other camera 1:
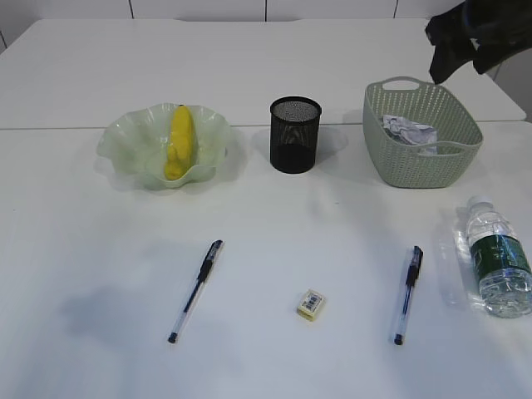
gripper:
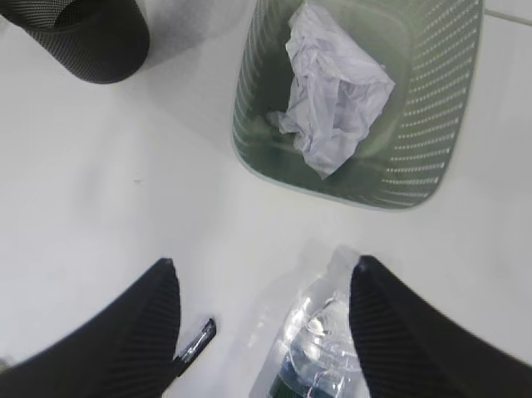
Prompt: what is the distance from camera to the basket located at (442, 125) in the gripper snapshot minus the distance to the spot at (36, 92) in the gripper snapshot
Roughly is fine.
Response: -0.05 metres

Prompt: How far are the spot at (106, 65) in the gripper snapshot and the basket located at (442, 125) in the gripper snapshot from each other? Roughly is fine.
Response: 0.26 metres

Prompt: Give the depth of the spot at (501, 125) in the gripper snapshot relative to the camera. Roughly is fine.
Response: 0.38 metres

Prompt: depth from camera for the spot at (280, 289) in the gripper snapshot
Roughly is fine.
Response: 0.35 metres

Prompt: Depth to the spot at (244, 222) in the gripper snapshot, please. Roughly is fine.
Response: 0.35 metres

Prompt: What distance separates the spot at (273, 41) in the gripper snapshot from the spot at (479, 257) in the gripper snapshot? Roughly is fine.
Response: 0.26 metres

